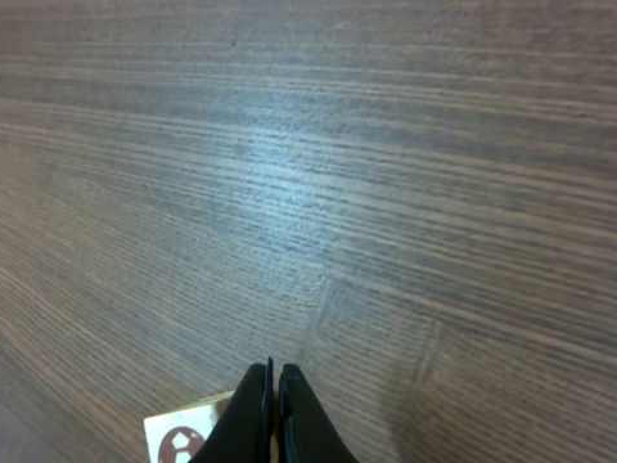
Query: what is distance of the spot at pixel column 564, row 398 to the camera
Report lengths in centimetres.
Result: Around 11.3 cm.
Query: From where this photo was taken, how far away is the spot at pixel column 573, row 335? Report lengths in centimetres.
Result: Approximately 11.5 cm.
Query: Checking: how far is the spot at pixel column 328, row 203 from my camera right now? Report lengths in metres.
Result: 0.146 m or so.
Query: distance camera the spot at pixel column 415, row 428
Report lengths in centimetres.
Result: 12.6 cm from the camera.
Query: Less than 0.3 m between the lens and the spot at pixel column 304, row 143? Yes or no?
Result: Yes.
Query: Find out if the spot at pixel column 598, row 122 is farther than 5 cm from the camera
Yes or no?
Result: Yes.
